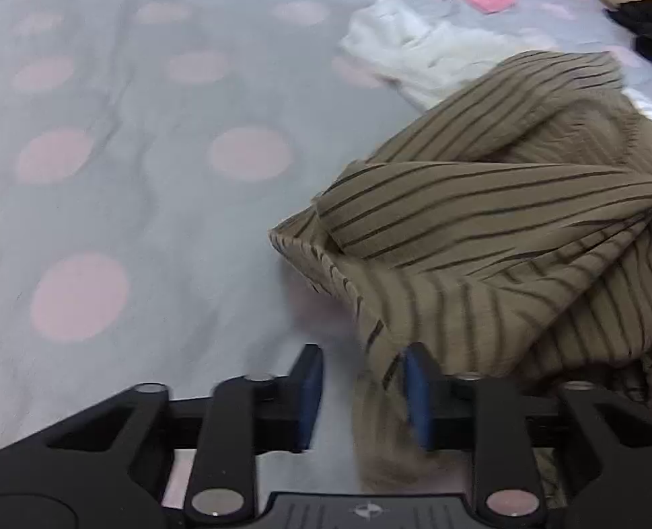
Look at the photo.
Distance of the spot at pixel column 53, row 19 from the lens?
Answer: Around 52.3 centimeters
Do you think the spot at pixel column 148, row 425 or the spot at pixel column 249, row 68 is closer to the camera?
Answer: The spot at pixel column 148, row 425
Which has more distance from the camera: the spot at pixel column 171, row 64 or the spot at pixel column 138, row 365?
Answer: The spot at pixel column 171, row 64
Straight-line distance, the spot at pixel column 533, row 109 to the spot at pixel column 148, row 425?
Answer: Around 40.0 centimeters
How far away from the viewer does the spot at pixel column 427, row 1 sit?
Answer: Around 67.3 centimeters
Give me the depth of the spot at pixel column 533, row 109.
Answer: Around 38.5 centimeters
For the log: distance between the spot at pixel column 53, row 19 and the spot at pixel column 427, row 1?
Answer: Around 54.0 centimeters
